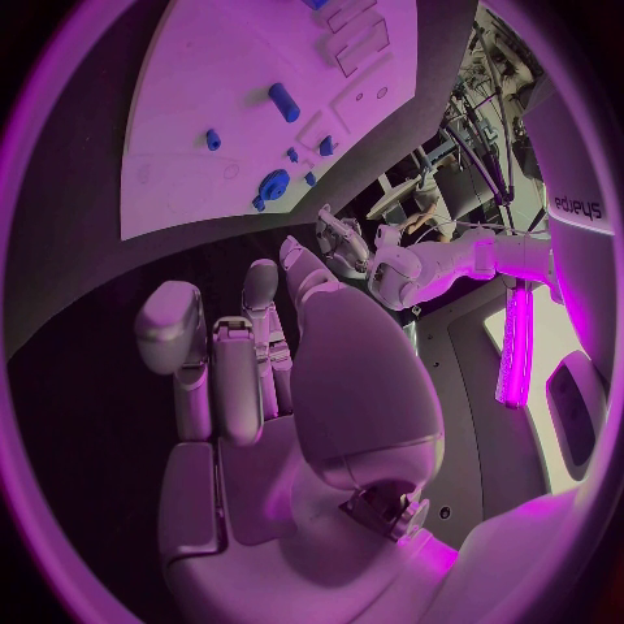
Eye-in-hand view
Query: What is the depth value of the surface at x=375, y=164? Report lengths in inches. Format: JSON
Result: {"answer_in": 18.6}
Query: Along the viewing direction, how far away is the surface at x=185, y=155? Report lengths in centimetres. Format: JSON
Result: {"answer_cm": 12.4}
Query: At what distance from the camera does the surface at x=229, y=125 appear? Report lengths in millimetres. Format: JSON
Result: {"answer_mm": 124}
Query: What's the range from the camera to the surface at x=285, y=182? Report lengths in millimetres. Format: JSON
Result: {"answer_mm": 281}
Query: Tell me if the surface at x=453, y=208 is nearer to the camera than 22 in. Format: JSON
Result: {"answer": false}
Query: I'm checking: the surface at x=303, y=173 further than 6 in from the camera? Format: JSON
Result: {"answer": true}
